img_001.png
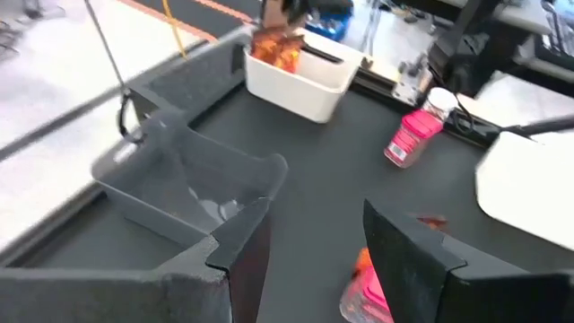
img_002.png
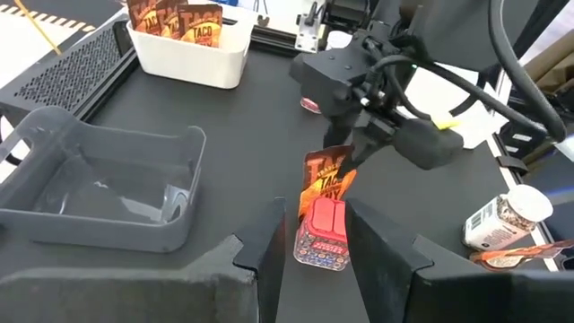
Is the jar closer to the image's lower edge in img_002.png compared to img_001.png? yes
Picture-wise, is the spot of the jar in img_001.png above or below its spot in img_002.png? above
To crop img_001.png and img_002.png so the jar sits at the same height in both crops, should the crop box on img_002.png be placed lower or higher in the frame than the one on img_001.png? lower
